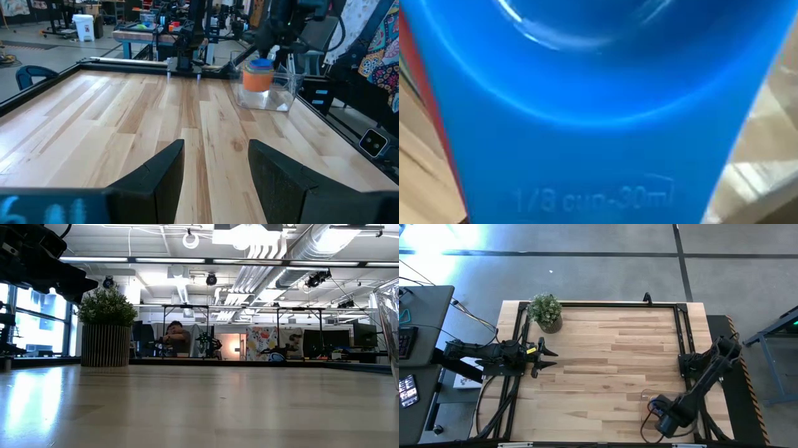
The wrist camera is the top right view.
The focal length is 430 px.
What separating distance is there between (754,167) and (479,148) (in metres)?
0.187

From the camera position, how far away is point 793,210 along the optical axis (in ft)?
0.778

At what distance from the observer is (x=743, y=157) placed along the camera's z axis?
0.218 m

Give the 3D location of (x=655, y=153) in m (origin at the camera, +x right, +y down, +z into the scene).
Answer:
(0.008, 0.006, 0.065)

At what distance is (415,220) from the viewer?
7.80 inches

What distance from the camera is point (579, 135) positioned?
6.1 cm

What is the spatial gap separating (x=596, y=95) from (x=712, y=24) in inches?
0.79

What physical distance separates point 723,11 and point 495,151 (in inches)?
1.54

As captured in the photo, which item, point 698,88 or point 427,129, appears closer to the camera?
point 698,88

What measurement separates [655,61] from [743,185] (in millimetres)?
175

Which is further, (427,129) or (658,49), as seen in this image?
(427,129)

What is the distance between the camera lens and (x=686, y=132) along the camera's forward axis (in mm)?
65

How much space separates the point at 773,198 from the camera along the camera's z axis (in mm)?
232

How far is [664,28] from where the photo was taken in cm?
7.0

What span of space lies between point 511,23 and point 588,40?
0.013 metres

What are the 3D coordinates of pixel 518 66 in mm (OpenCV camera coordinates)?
(-12, -7, 62)

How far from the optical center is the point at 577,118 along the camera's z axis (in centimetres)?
6.1

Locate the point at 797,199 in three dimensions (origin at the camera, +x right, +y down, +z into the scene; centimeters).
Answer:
(10.0, 4.5, 23.4)

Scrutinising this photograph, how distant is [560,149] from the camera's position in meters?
0.062

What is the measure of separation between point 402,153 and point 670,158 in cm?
15.3
